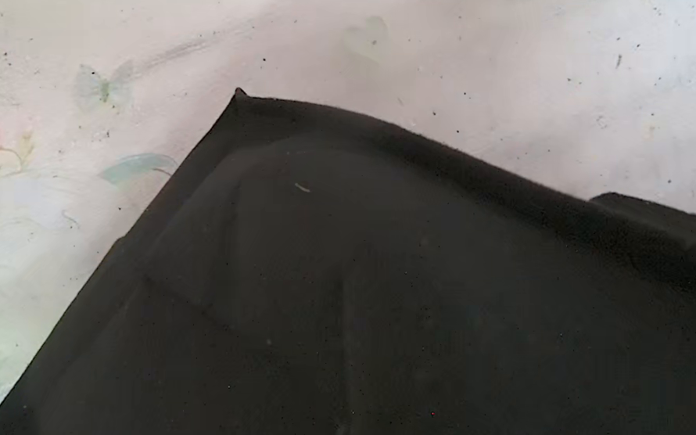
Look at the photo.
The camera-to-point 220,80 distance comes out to 39.2 centimeters.
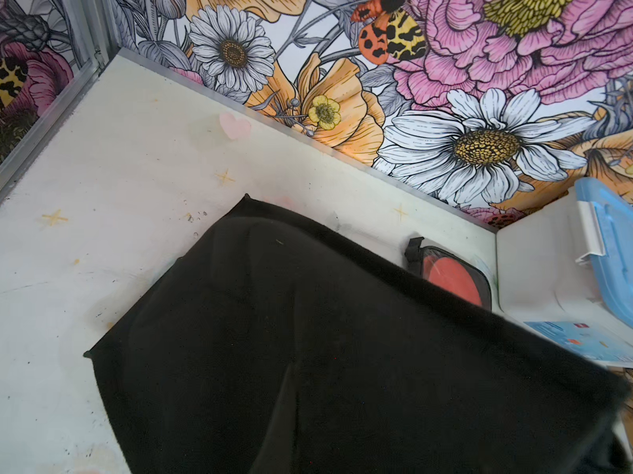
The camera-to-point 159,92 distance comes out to 38.6 centimeters.
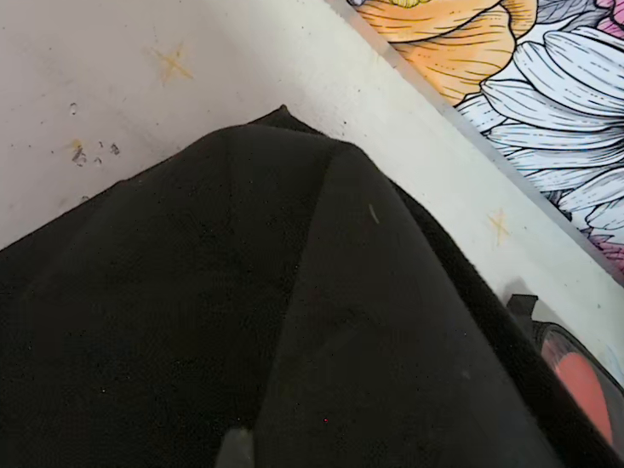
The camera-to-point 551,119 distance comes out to 52.9 centimeters.
